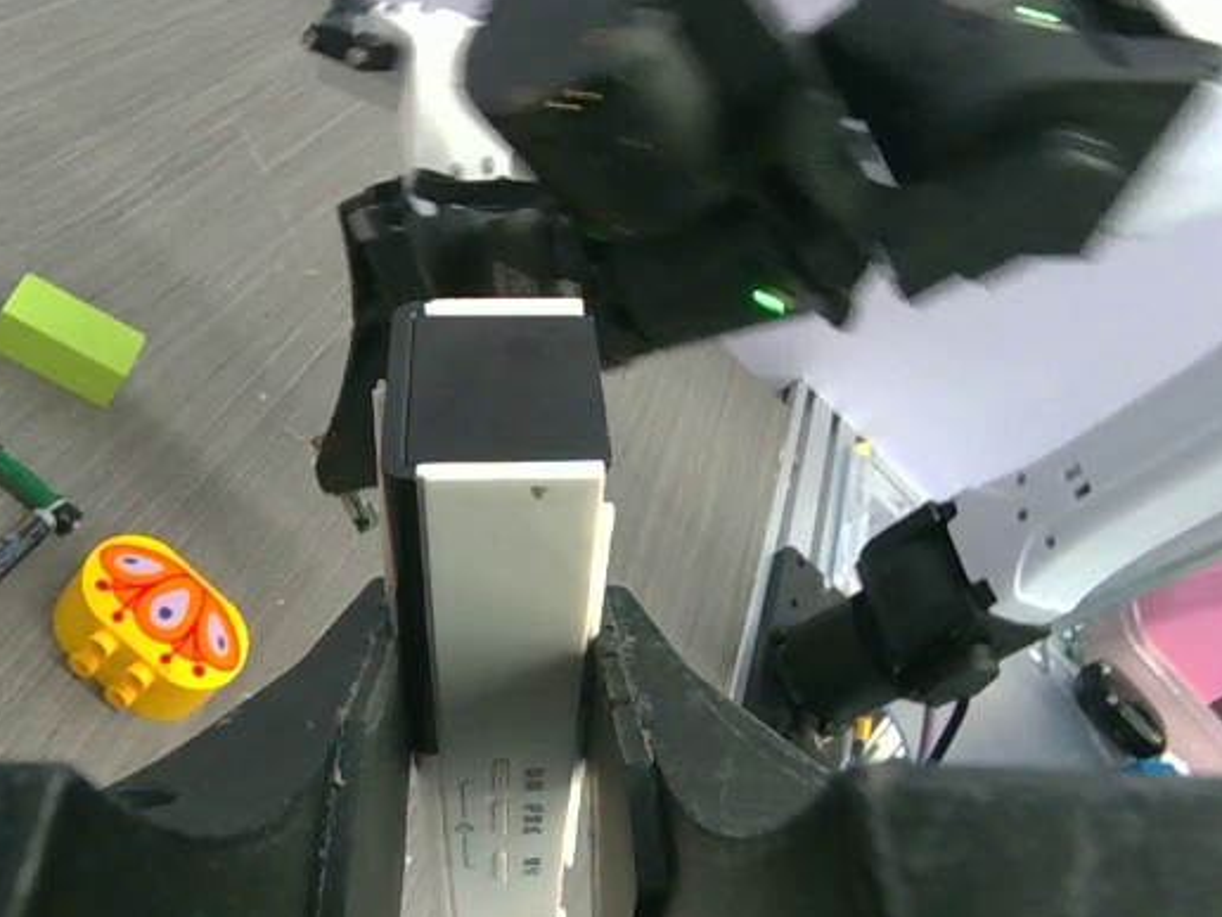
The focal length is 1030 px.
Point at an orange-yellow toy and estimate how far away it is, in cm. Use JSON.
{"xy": [145, 626], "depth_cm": 34.1}
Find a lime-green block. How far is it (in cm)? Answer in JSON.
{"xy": [55, 332], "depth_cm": 38.7}
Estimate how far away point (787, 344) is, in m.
0.810
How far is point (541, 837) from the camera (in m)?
0.145
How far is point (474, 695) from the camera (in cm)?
12.2
